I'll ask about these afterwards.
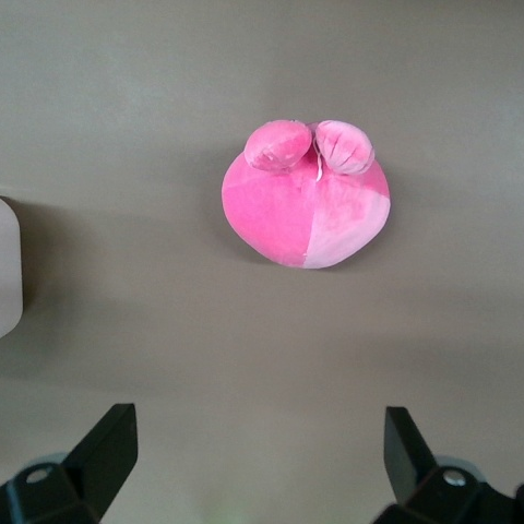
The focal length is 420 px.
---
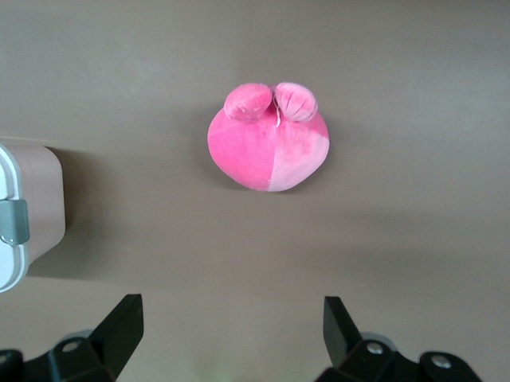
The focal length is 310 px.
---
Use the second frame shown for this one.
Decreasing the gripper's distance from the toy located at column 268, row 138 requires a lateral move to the right.
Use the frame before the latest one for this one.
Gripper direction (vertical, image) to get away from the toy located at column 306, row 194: down.
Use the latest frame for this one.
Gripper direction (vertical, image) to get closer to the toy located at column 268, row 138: up.
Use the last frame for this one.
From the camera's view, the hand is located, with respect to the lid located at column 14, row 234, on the right.
